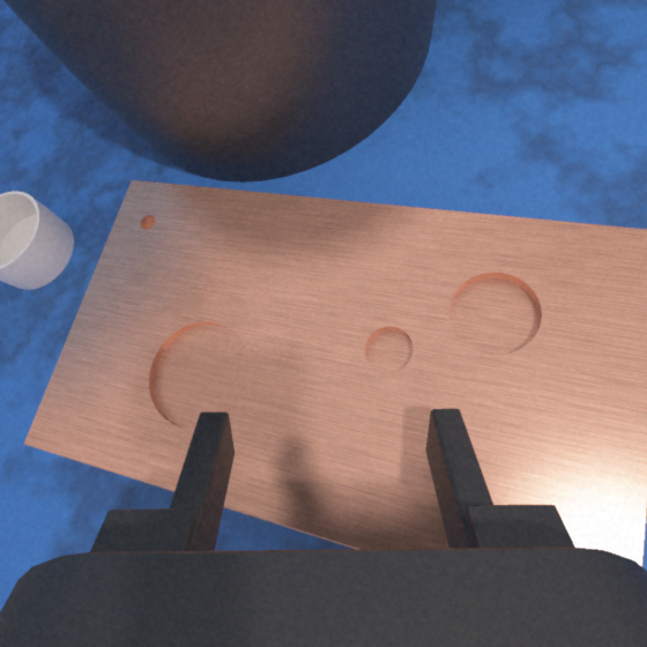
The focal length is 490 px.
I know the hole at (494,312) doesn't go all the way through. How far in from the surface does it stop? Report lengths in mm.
About 5 millimeters

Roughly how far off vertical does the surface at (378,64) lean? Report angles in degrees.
About 5°

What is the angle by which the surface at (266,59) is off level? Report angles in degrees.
About 88°

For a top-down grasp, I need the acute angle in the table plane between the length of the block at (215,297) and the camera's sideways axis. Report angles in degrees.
About 15°

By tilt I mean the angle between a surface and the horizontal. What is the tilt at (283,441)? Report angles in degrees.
About 0°

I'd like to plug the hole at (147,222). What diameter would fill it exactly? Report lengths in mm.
About 7 millimeters

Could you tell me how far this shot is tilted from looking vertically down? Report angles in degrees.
About 23°

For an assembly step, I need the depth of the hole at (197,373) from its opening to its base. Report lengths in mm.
About 3 millimeters

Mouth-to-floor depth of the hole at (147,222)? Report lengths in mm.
About 6 millimeters

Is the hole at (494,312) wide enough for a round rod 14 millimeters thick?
Yes

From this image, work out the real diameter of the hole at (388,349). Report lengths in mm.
About 16 millimeters

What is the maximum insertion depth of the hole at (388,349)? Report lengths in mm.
About 5 millimeters

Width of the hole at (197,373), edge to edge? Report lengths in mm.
About 40 millimeters

